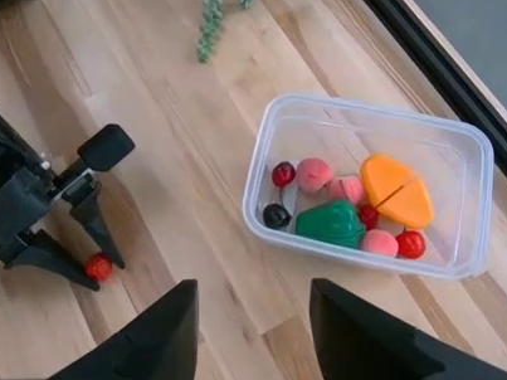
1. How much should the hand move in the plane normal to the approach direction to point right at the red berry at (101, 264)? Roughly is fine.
The gripper should go 0.12 m to the left and 0.10 m down.
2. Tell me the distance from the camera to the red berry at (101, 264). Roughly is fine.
Estimated at 0.36 m.
